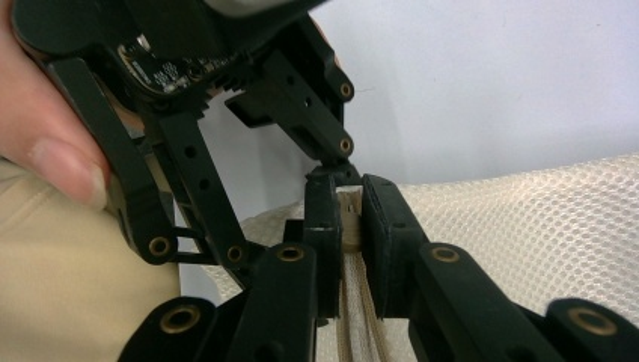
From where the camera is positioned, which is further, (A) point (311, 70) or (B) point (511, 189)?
(B) point (511, 189)

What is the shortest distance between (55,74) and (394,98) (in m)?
0.157

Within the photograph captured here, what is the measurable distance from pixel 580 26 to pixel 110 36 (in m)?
0.243

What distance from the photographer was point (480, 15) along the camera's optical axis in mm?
199

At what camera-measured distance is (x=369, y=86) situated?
7.61 inches

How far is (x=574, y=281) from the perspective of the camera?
14.9 centimetres

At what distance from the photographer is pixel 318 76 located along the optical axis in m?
0.133

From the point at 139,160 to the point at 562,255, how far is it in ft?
0.584

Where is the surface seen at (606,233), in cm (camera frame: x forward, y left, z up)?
(14.5, -12.9, -2.3)

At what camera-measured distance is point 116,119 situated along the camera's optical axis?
0.287 feet

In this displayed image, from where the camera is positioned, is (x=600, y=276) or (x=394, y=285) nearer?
(x=394, y=285)

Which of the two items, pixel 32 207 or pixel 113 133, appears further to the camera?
pixel 32 207

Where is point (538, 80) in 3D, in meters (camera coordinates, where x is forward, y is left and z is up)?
(0.188, -0.127, 0.058)

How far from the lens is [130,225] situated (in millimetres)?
90

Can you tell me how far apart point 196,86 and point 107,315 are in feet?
0.575

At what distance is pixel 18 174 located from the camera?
0.197 metres

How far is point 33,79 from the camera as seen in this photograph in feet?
0.270
